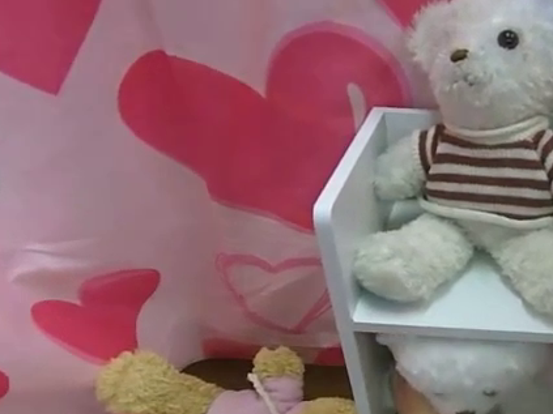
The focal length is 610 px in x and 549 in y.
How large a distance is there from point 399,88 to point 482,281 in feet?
0.688

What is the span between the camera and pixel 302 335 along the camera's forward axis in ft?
2.508

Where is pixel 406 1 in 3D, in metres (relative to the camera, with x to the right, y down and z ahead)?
(0.105, -0.184, 0.518)

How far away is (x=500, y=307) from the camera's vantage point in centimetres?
44.4

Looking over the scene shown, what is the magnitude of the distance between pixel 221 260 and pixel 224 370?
25.3 cm

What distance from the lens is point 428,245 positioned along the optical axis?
1.523 ft

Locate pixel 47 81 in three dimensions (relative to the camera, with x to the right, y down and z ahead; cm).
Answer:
(-15.3, -9.4, 52.8)

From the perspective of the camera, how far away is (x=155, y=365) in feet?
2.146

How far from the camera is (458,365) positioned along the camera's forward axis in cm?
44.6

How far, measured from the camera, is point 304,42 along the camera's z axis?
21.69 inches

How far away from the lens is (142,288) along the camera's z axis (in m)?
0.720

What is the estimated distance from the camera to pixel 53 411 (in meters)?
0.676

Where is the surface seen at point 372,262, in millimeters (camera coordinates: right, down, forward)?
(68, 44, 455)

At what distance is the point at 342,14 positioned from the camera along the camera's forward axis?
0.533 meters

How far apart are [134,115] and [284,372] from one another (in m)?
0.314
